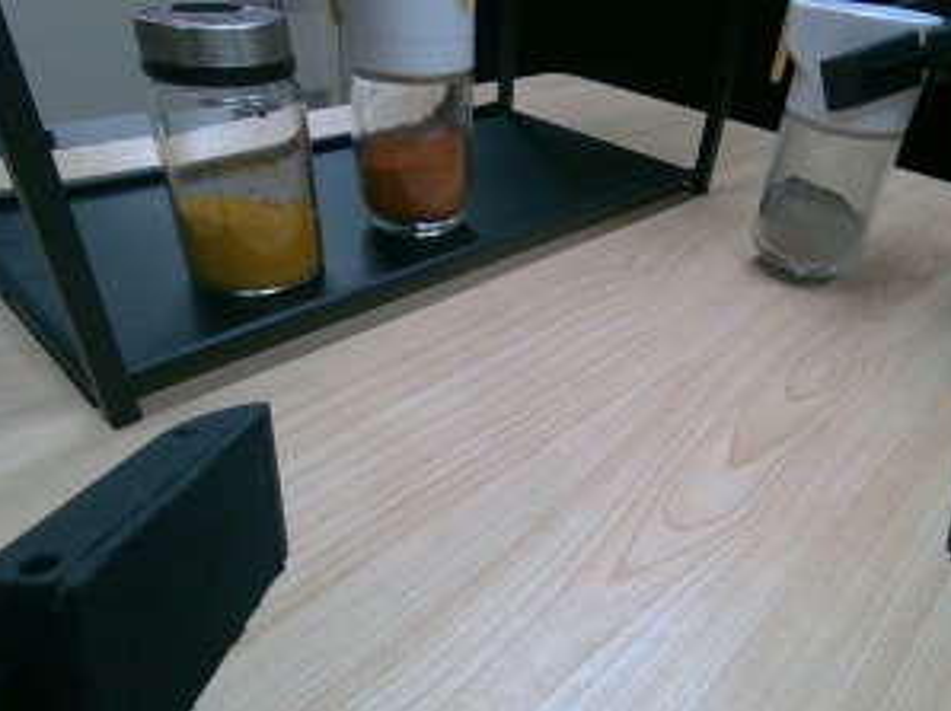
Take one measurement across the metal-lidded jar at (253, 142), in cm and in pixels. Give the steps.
Physical span ≈ 6.3 cm
Endpoints: (161, 159), (309, 132)
Span in pixels = √((309 − 161)² + (159 − 132)²) = 150 px
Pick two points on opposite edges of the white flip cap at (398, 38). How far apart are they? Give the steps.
Physical span ≈ 6.3 cm
Endpoints: (346, 38), (473, 38)
Span in pixels = 473 − 346 = 127 px
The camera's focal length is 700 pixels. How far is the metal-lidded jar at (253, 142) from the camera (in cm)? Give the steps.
Distance from the camera = focal length × physical span / span in pixels = 700 × 6.3 / 150 = 29.4 cm
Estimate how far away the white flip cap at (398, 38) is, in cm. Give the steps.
Distance from the camera = focal length × physical span / span in pixels = 700 × 6.3 / 127 = 34.7 cm
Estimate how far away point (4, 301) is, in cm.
32.9
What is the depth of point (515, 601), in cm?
21.5
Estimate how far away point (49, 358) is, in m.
0.294
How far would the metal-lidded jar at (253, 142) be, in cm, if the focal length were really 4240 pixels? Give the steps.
Distance from the camera = focal length × physical span / span in pixels = 4240 × 6.3 / 150 = 178.1 cm
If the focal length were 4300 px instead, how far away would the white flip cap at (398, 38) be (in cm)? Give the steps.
Distance from the camera = focal length × physical span / span in pixels = 4300 × 6.3 / 127 = 213.3 cm
